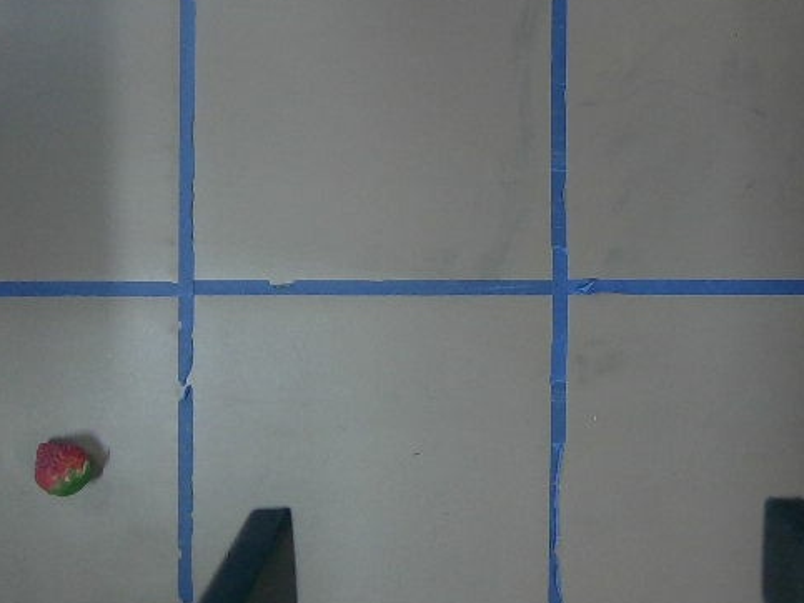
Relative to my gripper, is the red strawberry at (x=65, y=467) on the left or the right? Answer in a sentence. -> The red strawberry at (x=65, y=467) is positioned to the gripper's left.
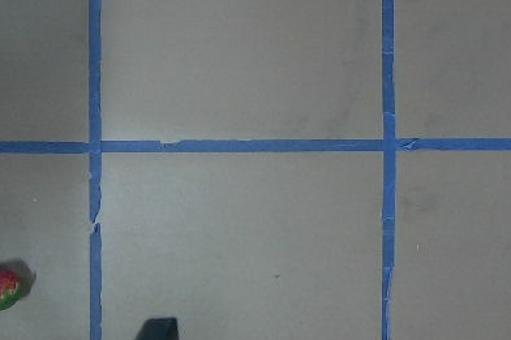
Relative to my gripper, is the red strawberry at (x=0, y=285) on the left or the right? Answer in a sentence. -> The red strawberry at (x=0, y=285) is positioned to the gripper's left.
